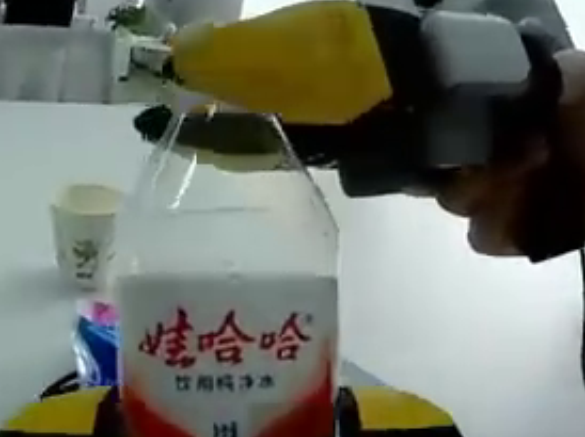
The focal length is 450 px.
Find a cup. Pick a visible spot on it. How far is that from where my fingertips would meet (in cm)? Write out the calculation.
Where the fingertips would meet: at (220, 368), depth ≈ 12.4 cm
Cup: at (82, 246), depth ≈ 37.3 cm
Ahead = object depth − fingertip depth = 37.3 − 12.4 = 24.9 cm
Right of the fingertips ≈ -12.4 cm
Down from the fingertips ≈ -0.6 cm
Total distance = √(ahead² + right² + down²) = √(24.9² + (-12.4)² + (-0.6)²) = 27.8 cm
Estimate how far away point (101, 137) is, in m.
0.83
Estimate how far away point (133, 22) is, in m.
3.62
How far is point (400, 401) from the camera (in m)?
0.09
